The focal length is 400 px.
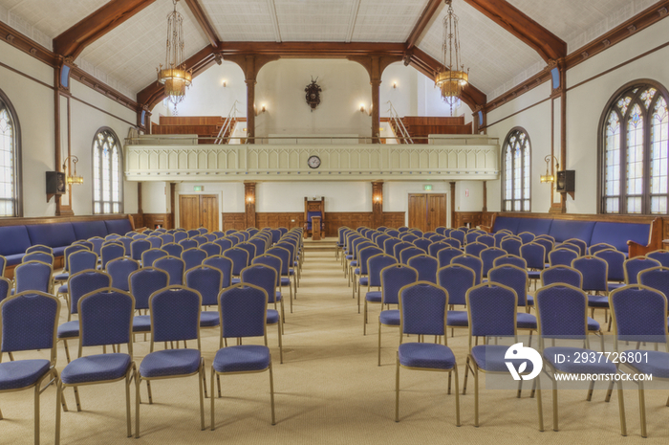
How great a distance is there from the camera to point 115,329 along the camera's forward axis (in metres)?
3.74

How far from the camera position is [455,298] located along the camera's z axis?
524 cm

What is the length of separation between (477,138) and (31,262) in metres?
16.7

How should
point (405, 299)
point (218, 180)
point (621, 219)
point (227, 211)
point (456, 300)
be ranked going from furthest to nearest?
point (227, 211), point (218, 180), point (621, 219), point (456, 300), point (405, 299)

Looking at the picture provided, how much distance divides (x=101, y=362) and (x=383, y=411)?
2.47 m

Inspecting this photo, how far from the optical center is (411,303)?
4.01 m

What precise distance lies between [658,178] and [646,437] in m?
9.11

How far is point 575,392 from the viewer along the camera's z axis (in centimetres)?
390

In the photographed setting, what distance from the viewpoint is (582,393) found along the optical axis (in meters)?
3.87

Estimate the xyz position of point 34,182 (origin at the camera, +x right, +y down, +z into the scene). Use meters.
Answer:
(-8.84, -1.18, 11.85)

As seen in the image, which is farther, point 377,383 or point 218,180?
point 218,180

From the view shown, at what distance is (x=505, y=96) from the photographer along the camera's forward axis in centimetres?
1731

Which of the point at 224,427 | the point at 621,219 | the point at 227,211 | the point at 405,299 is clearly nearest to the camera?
the point at 224,427

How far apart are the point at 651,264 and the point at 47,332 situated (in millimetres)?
7193

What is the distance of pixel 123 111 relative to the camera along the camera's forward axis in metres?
17.4

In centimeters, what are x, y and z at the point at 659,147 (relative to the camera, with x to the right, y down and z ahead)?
(797, -183, 984)

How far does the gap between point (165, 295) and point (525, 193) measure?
1563cm

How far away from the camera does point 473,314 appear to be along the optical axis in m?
3.94

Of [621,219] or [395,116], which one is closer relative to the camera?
[621,219]

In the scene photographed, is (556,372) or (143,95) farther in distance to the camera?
(143,95)

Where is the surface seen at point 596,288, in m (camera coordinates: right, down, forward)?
(3.83, 0.96, 5.87)

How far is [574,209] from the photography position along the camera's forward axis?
42.5ft

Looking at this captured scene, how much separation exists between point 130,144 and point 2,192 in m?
6.78
